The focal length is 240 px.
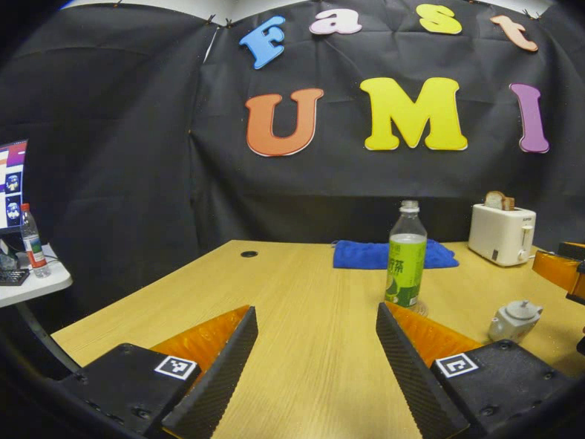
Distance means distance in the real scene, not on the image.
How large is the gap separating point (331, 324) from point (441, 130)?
2.235 ft

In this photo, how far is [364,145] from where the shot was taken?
668 mm

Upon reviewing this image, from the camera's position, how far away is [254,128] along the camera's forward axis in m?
0.79

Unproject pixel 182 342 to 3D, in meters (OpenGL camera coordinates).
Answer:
(-0.057, -0.071, -0.094)

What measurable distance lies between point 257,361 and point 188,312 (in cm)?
17.4

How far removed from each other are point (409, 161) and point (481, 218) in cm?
29.0

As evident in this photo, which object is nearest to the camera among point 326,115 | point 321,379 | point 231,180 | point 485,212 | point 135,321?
point 321,379

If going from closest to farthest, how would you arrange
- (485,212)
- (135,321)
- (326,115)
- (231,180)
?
(135,321), (485,212), (326,115), (231,180)

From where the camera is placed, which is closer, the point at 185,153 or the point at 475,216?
the point at 475,216

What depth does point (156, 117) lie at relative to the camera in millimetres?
696

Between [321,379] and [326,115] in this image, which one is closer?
[321,379]

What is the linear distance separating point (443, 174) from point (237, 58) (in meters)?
1.01

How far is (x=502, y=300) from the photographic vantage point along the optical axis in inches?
10.73

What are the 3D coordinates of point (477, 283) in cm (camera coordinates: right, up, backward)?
(37.9, -15.8, -36.0)

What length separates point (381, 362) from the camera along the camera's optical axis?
222mm

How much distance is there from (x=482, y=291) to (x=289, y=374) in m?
0.39

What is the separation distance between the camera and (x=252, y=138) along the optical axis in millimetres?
795

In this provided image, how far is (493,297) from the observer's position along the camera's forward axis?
0.29 m

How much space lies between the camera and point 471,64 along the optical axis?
0.45 meters

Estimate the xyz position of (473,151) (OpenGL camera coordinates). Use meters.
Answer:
(0.558, 0.237, -0.544)

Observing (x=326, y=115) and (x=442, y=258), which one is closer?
(x=442, y=258)

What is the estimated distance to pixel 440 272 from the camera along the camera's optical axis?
0.45m

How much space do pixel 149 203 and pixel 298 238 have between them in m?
0.55
